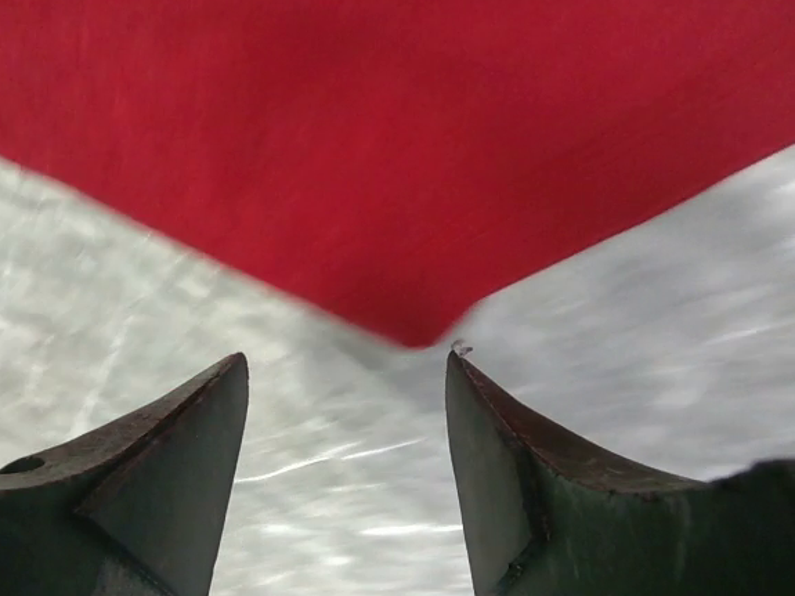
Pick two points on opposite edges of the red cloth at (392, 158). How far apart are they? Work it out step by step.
Physical size ≈ 20.5 cm
Opposite edges: (10, 158), (759, 158)
Size in pixels = 759 − 10 = 749 px
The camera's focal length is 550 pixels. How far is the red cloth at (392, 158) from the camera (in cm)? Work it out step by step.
Depth = focal length × physical size / size in pixels = 550 × 20.5 / 749 = 15.1 cm
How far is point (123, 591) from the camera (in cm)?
7.5
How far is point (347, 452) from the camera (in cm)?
20.3
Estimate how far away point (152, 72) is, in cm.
14.2
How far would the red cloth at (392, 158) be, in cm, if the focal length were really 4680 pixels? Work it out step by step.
Depth = focal length × physical size / size in pixels = 4680 × 20.5 / 749 = 128.1 cm
